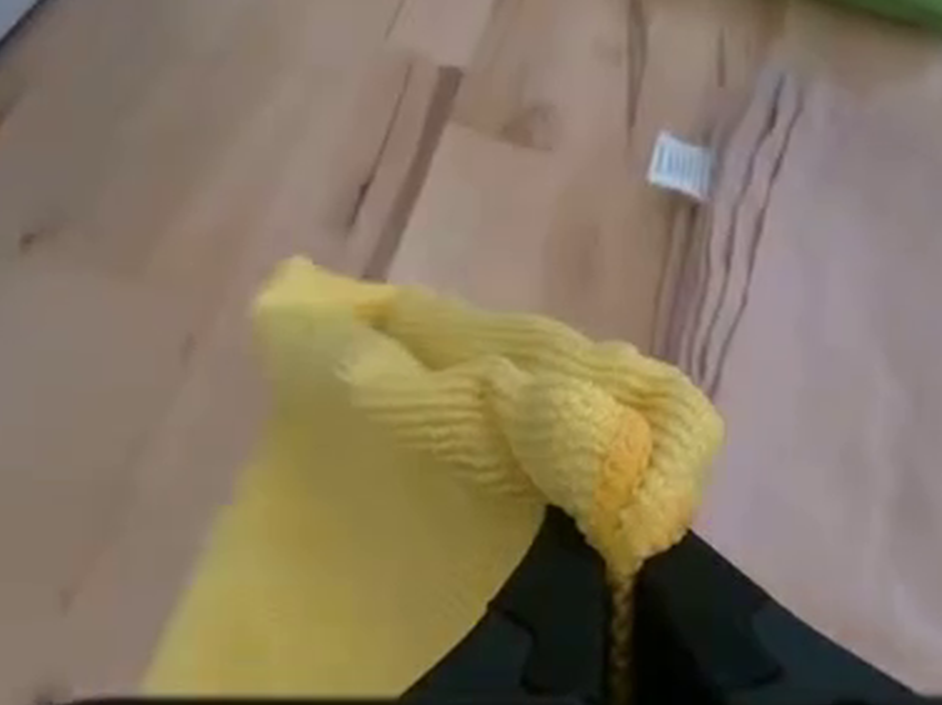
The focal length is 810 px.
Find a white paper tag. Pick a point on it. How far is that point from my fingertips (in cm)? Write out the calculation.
Where the fingertips would meet: at (594, 544), depth ≈ 11.0 cm
White paper tag: at (680, 161), depth ≈ 35.6 cm
Forward = object depth − fingertip depth = 35.6 − 11.0 = 24.6 cm
Right of the fingertips ≈ 6.1 cm
Down from the fingertips ≈ -12.5 cm
Total distance = √(forward² + right² + down²) = √(24.6² + 6.1² + (-12.5)²) = 28.3 cm
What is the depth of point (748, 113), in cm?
37.8
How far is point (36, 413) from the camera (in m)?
0.224
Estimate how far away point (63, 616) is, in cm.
20.0
